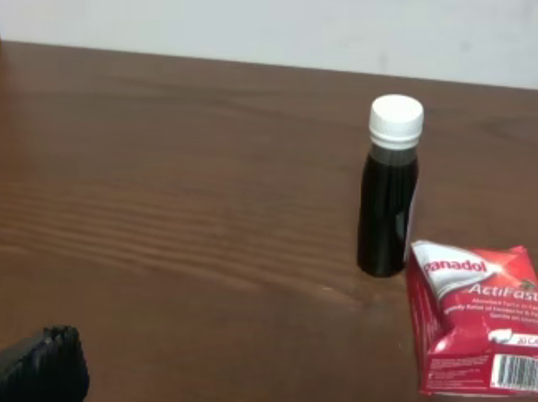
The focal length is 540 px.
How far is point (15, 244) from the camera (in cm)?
36.7
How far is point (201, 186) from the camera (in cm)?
42.9
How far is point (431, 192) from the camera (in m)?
0.427
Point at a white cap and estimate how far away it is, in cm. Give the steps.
Location: (394, 108)
Endpoints: (396, 95), (396, 149)
Size in pixels = 149 - 95 = 54 px
Real size: about 3.2 cm
Depth = focal length * real size / size in pixels = 540 * 3.2 / 54 = 32.0 cm
